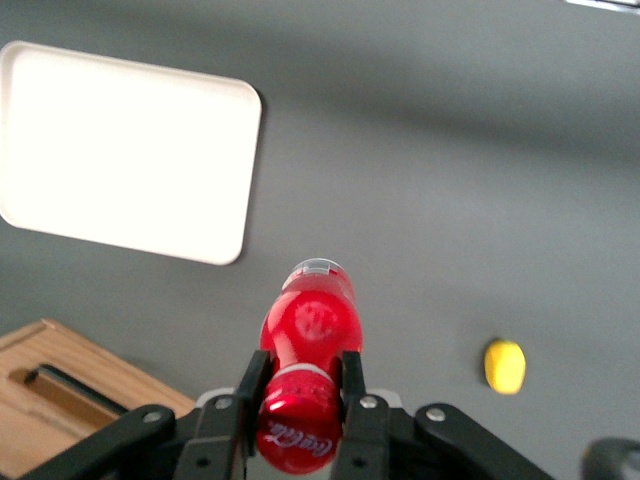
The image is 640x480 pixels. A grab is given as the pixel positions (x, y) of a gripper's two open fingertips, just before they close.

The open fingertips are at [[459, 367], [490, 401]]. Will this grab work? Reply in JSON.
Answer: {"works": false, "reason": "misses"}

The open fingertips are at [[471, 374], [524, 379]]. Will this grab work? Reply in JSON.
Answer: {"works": true}

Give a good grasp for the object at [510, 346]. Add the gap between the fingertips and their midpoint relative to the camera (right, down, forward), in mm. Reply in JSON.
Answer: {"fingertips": [[485, 385], [526, 348]], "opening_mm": 85, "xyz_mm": [280, 196, 592]}

